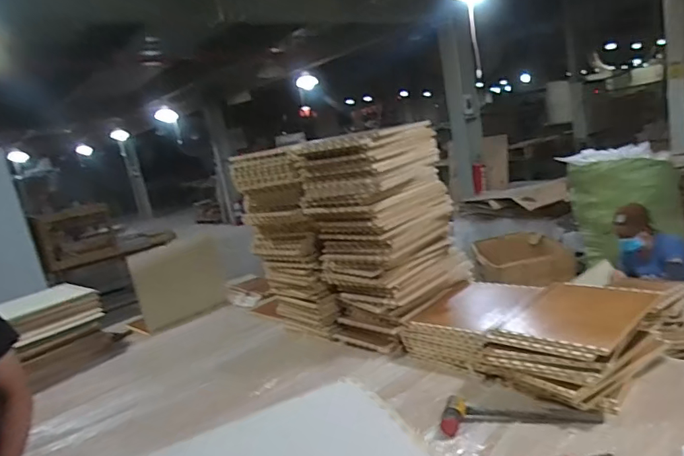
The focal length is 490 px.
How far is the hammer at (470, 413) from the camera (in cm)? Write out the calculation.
Edge pixels: (439, 428), (600, 413)
Actual size across the line of sight ≈ 35.4 cm
Size in the image = √((600 - 439)² + (428 - 413)²) = 162 px
Depth = focal length · actual size / size in the image = 490 · 35.4 / 162 = 107.1 cm
